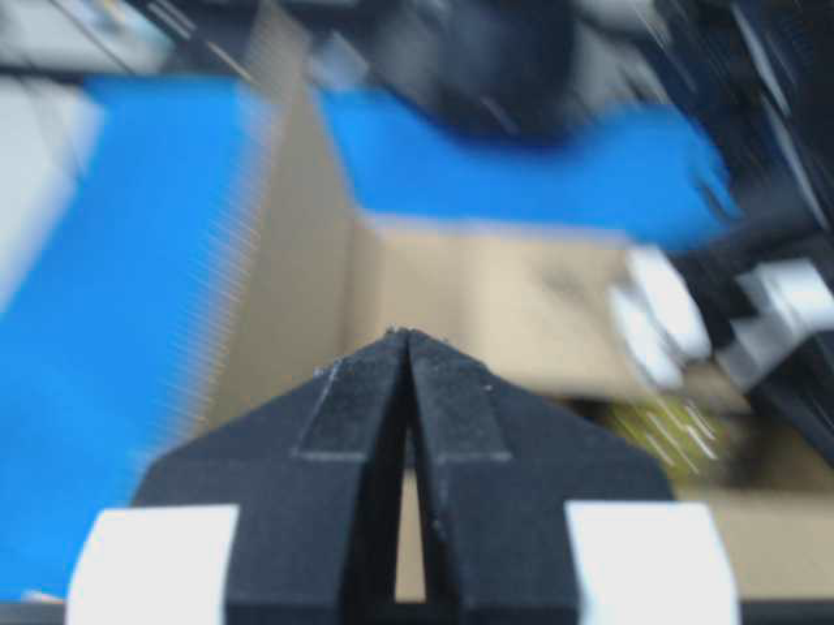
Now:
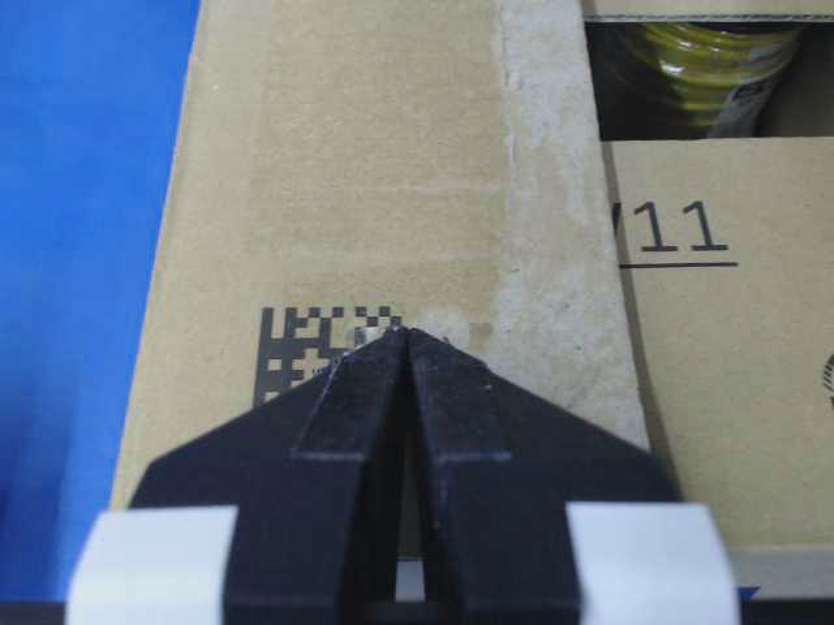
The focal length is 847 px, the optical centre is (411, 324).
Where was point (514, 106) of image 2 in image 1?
hidden
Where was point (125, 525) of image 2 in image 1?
on the gripper
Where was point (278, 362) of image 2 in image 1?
out of view
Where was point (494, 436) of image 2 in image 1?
on the gripper
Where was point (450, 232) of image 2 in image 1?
hidden
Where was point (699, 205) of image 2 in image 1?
hidden
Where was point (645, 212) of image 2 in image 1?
hidden
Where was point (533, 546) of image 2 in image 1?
on the gripper
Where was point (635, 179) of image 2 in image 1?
hidden
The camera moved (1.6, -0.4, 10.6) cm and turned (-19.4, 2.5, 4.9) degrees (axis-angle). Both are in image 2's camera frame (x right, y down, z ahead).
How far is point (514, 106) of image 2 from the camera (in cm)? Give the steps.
Same point in image 1: hidden, so can't triangulate
Depth ≈ 19.3 cm
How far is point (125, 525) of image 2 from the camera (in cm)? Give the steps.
Same point in image 1: it moves with the camera, so can't triangulate
Depth ≈ 8.2 cm
